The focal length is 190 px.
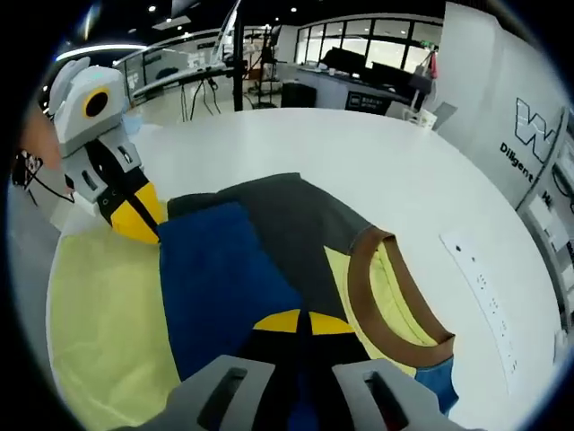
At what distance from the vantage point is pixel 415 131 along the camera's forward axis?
50.8cm

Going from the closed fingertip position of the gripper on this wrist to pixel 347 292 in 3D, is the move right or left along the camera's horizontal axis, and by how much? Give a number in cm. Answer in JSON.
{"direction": "right", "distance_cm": 2.6}

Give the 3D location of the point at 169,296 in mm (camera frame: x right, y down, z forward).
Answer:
(-96, 54, 111)

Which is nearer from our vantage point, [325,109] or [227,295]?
[227,295]

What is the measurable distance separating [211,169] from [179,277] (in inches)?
6.05

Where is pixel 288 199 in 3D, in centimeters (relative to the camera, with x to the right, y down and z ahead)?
(-1.0, -2.4, 18.7)

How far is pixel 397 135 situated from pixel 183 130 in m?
0.523

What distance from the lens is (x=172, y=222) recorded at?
0.145 m

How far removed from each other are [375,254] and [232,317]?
12.7cm

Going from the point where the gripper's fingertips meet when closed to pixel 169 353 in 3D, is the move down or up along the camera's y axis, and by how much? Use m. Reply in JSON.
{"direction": "down", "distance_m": 0.036}

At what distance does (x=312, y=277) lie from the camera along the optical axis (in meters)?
0.139

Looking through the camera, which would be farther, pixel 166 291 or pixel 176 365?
pixel 166 291

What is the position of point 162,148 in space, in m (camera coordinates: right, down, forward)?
(-0.246, -0.138, 0.260)

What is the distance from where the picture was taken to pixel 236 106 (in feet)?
1.962

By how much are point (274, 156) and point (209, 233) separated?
0.154 m

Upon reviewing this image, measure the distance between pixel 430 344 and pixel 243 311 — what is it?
0.497 ft

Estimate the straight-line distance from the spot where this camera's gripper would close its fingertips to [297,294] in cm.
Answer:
1.3

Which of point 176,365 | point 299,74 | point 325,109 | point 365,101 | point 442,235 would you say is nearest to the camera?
point 176,365

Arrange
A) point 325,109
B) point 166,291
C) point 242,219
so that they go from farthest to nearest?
point 325,109, point 242,219, point 166,291

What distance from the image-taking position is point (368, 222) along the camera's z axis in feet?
0.605

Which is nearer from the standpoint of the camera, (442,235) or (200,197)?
(200,197)

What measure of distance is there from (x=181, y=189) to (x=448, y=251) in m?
0.332

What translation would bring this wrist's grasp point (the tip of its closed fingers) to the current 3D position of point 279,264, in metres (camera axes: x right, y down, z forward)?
(-0.026, -0.025, 0.015)

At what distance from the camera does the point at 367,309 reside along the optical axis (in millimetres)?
126

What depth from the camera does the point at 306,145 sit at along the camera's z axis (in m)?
0.286

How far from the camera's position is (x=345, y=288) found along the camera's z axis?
0.137m

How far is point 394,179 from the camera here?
25.8 centimetres
